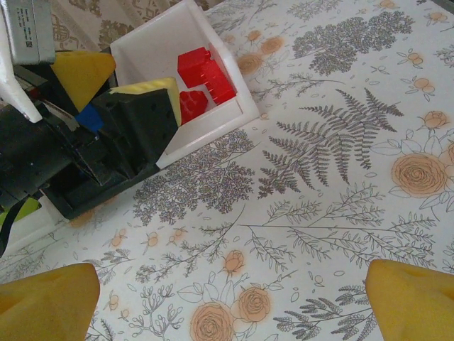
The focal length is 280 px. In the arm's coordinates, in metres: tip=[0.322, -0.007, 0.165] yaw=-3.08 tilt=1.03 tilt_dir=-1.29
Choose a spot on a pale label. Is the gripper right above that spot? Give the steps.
Pale label: pixel (27, 28)
Spot straight below the gripper: (299, 310)
Gap right in the image ≈ -0.107 m
Gap up in the image ≈ 0.139 m
Image right, in the arm's axes = (cos(yaw), sin(yaw)) = (cos(-3.08), sin(-3.08)) = (-0.998, -0.062)
Image up, in the arm's axes = (-sin(yaw), cos(yaw)) = (0.062, -0.998)
Move = gap right × image right + gap up × image up = -0.107 × (-0.998, -0.062) + 0.139 × (0.062, -0.998) = (0.115, -0.132) m
Target = tip + move = (0.322, -0.007) + (0.115, -0.132) = (0.437, -0.139) m
Length of the move = √(0.115² + (-0.132)²) = 0.175 m
Lined up (within 0.02 m)? 0.175 ≥ 0.02, so no
